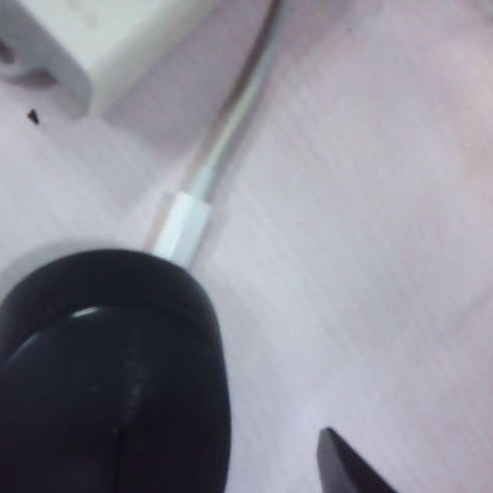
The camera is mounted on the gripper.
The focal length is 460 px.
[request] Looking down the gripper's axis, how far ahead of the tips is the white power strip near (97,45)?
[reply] ~4.1cm
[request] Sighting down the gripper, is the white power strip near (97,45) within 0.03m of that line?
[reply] no
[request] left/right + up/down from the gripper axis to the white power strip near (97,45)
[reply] left: 0.9cm, up: 6.9cm
